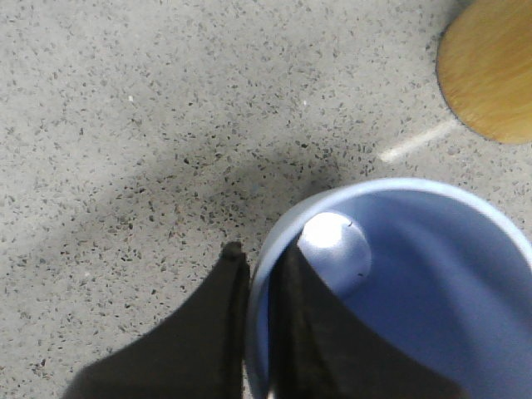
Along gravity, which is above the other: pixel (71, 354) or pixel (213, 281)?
pixel (213, 281)
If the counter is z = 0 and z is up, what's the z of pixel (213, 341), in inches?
5.3 in
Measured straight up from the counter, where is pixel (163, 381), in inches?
5.8 in
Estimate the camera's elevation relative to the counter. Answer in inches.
8.2 in
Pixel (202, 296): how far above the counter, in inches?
4.6 in
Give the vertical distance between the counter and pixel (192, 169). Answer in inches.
0.0 in
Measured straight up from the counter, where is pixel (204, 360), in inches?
5.6 in
